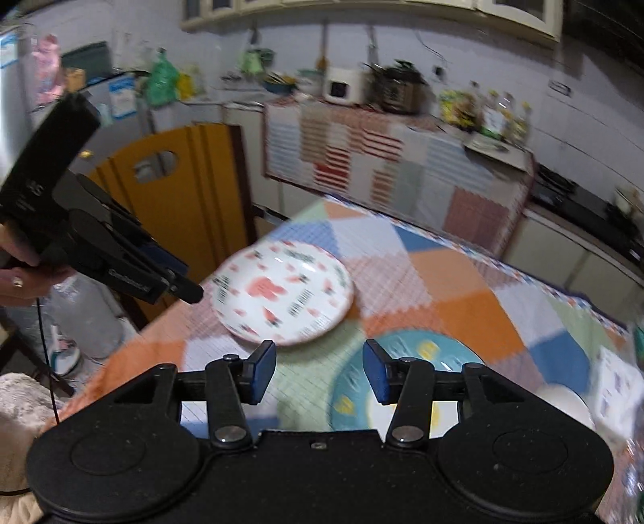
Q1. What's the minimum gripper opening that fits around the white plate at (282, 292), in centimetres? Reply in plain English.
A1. The white plate at (282, 292) is roughly 19.9 centimetres across.

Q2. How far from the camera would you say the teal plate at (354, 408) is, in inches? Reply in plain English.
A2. The estimated depth of the teal plate at (354, 408) from the camera is 11.9 inches.

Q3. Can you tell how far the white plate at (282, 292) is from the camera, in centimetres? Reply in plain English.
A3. From the viewpoint of this photo, the white plate at (282, 292) is 45.1 centimetres away.

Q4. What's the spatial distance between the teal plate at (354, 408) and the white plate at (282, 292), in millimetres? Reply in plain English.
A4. The estimated distance from the white plate at (282, 292) to the teal plate at (354, 408) is 212 millimetres.

